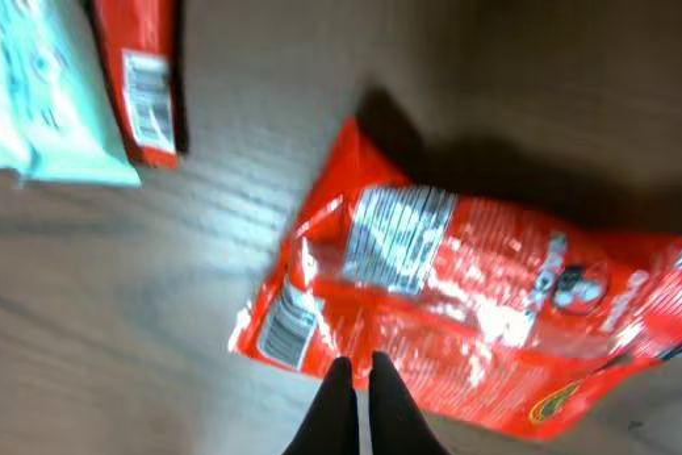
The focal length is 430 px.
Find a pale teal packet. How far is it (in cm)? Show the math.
Pixel: (58, 92)
Edge pixels: (13, 101), (104, 86)
Size in the image = sqrt((104 - 13)**2 + (101 - 86)**2) = 92 px
Actual size ~ 3.0 cm
Depth = focal length * actual size / size in the image = 430 * 3.0 / 92 = 14.0 cm
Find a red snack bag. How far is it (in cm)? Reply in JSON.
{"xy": [519, 309], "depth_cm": 14.2}
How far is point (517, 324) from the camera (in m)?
0.145
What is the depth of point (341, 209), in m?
0.143
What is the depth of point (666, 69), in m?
0.144
